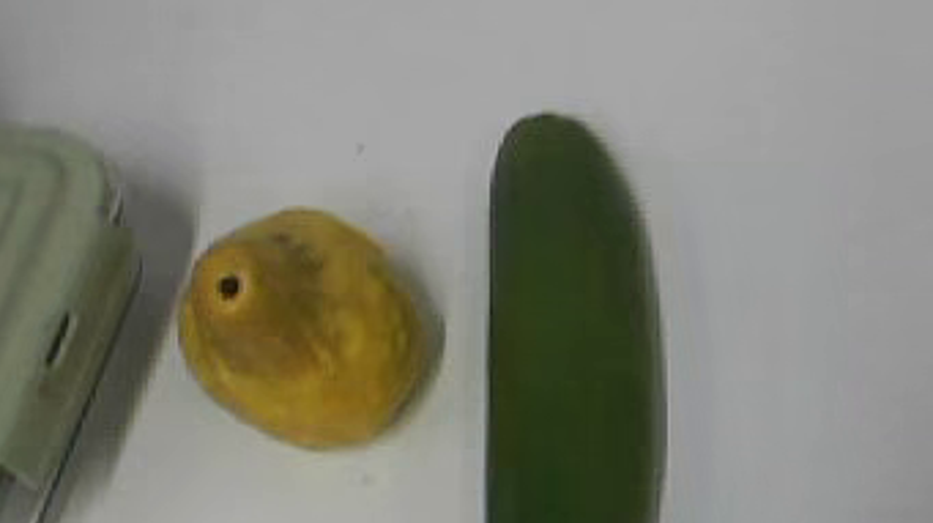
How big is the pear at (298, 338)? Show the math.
Actual size ≈ 6.8 cm
Endpoints: (238, 419), (374, 237)
Apparent size = √((374 − 238)² + (419 − 237)²) = 227 px
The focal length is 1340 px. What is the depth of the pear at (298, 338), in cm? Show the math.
Depth = focal length × actual size ÷ apparent size = 1340 × 6.8 ÷ 227 = 40.1 cm
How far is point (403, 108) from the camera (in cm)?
47.5
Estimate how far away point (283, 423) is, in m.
0.39
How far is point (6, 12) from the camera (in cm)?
53.6
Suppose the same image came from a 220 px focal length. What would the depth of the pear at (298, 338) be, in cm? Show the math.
Depth = focal length × actual size ÷ apparent size = 220 × 6.8 ÷ 227 = 6.6 cm
